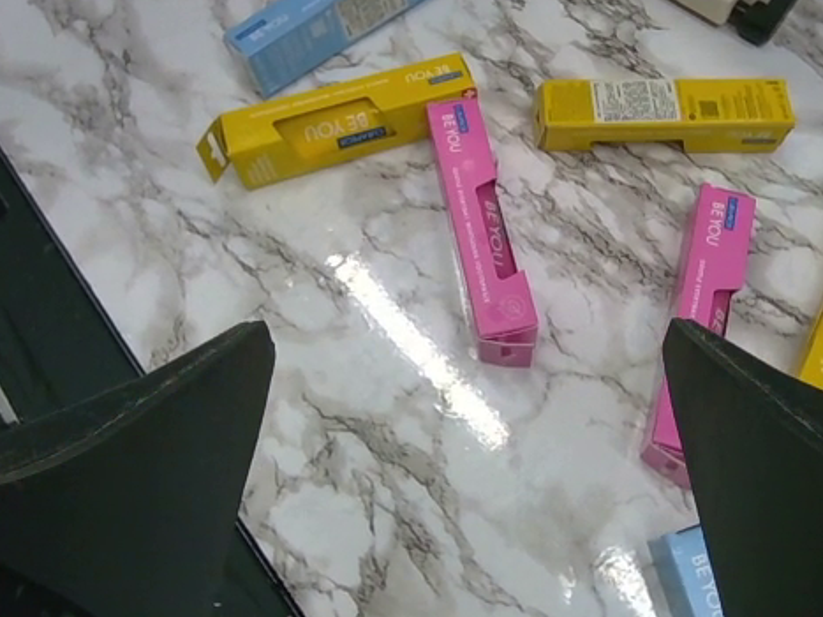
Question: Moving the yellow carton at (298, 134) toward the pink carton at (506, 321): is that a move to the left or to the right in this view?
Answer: Right.

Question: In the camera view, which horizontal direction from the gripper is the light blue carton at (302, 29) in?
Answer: Left.

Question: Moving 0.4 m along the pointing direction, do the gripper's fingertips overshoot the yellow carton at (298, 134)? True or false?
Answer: True.

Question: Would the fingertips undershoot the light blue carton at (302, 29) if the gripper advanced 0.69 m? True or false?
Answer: False.

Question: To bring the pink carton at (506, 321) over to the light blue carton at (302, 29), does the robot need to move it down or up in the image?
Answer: Up.

